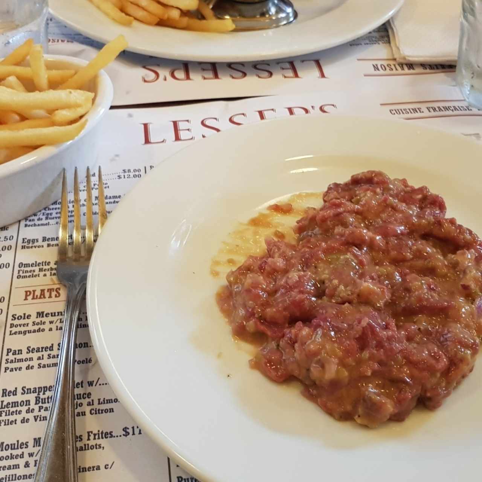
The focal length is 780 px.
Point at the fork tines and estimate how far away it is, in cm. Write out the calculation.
Position in the image: (77, 218)
Opposite edges: (73, 261), (88, 168)
Size in pixels = √((88 − 73)² + (261 − 168)²) = 94 px
True size ≈ 4.8 cm
Depth = focal length × true size / size in pixels = 780 × 4.8 / 94 = 39.8 cm
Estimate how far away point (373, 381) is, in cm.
32.6
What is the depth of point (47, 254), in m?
0.41
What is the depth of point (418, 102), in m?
0.52
